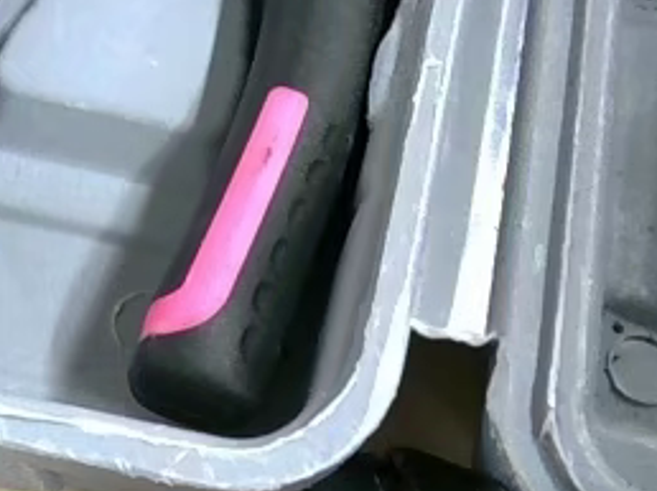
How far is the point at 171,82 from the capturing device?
0.108m

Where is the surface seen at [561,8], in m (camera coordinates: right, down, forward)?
(0.022, -0.022, 0.100)

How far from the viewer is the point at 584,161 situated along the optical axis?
91 millimetres

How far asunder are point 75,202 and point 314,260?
0.028 metres

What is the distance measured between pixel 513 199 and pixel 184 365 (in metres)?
0.032

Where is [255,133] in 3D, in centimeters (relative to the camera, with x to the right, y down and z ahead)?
(-0.7, -1.0, 9.5)

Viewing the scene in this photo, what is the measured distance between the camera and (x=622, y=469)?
8.0 cm

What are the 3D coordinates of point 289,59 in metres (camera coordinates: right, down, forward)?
(-0.004, -0.017, 0.099)

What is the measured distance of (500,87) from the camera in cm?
9.5

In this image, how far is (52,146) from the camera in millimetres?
106

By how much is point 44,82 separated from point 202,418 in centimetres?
4.1

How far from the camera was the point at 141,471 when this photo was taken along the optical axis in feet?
0.242

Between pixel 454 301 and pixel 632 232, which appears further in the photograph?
pixel 632 232

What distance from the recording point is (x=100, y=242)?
4.02 inches

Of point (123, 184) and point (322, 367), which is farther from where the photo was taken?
point (123, 184)

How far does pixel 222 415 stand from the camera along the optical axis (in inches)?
3.39

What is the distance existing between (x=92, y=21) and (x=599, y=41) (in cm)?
5.2

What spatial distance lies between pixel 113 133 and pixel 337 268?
0.029m

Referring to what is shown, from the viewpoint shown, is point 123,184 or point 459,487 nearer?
point 459,487

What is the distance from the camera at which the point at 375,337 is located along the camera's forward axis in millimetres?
79

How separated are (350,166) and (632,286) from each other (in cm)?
3.4
